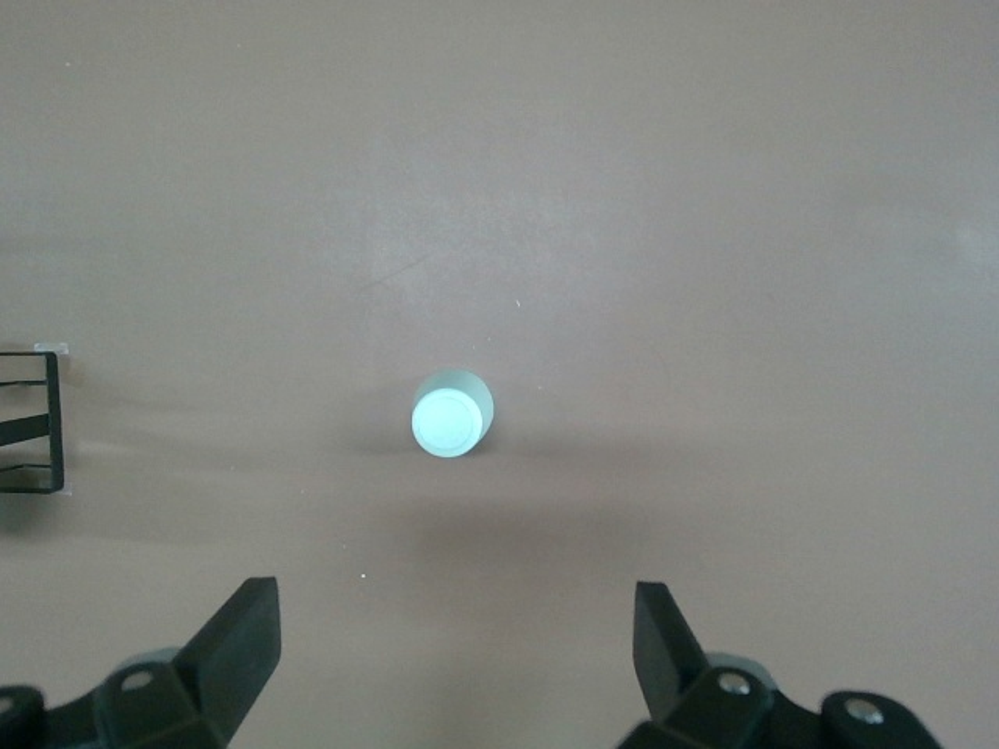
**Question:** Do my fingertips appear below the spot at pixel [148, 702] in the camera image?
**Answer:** No.

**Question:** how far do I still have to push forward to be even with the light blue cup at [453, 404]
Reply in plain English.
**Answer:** Along where the gripper points, the separation between its tips and the light blue cup at [453, 404] is 0.316 m.

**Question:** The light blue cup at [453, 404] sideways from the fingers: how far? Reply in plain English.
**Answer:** Laterally, the light blue cup at [453, 404] lies away from the gripper tips by 0.026 m to the left.

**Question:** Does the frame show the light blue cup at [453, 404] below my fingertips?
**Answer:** No.

